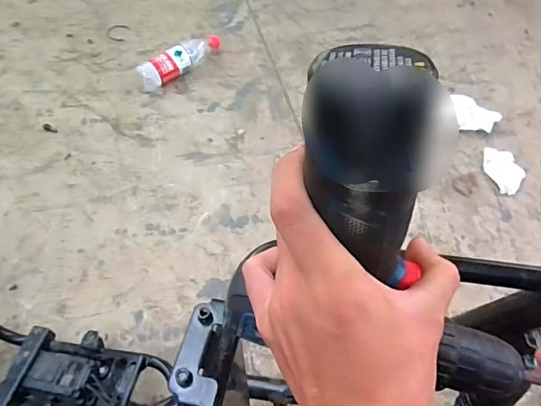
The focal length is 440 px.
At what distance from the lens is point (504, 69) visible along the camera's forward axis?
1096mm

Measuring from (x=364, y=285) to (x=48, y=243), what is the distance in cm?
77.1

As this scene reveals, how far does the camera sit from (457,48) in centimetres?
115.2

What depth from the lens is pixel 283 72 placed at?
106.6 centimetres

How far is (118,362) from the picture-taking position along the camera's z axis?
0.640 m

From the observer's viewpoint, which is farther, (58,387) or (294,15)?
(294,15)

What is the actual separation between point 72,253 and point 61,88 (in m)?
0.444

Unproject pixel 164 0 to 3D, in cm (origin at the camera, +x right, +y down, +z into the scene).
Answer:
(-29.3, -55.8, 120.8)

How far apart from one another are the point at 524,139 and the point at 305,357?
38.73 inches

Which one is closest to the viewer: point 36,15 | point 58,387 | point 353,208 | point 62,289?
point 353,208

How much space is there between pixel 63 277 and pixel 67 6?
79.1 cm

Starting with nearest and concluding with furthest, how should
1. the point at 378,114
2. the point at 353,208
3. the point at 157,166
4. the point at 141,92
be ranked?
the point at 378,114, the point at 353,208, the point at 157,166, the point at 141,92

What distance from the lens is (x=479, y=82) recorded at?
1.083 meters

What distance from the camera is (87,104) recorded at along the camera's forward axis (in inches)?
39.54

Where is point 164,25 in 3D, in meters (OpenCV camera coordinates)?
(-0.278, -0.466, 1.149)

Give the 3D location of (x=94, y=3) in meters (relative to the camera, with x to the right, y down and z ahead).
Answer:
(-0.476, -0.541, 1.186)

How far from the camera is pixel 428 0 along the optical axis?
1.252 m

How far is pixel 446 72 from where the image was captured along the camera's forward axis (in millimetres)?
1109

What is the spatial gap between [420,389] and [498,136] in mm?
932

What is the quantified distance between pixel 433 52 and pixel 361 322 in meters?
1.122

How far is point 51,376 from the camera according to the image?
636 mm

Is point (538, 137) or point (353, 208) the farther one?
point (538, 137)

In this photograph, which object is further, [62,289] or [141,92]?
[141,92]
